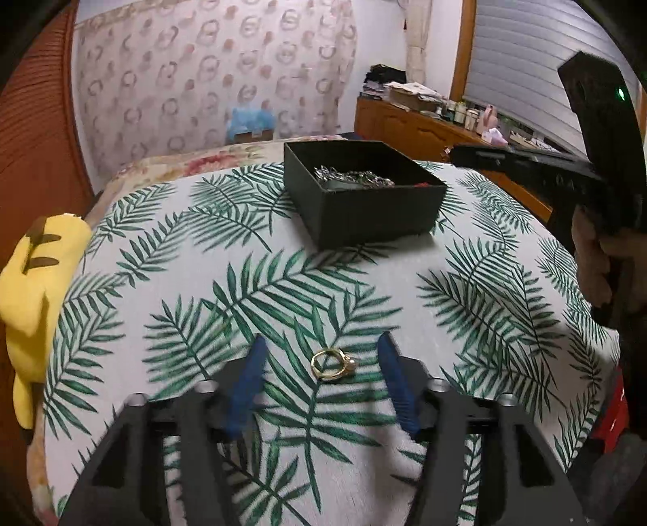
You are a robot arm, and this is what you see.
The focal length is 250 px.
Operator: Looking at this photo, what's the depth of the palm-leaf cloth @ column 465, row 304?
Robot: approx. 0.182 m
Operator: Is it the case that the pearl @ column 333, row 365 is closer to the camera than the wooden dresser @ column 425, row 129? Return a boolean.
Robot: true
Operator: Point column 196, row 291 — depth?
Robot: approx. 0.169 m
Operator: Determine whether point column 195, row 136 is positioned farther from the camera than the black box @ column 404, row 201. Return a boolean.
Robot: true
